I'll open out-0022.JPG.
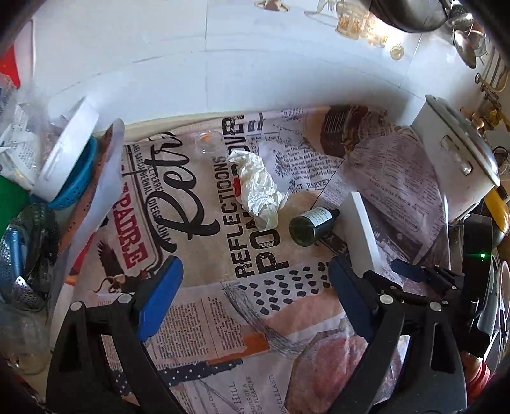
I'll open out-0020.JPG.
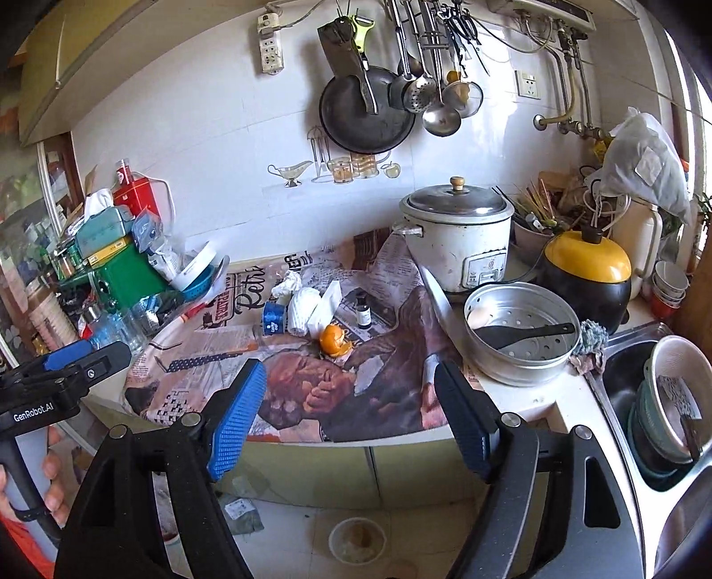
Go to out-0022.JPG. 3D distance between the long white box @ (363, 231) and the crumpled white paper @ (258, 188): 0.149 metres
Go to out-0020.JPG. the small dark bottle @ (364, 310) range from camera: 0.530 metres
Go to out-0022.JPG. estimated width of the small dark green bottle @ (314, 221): 0.038 metres
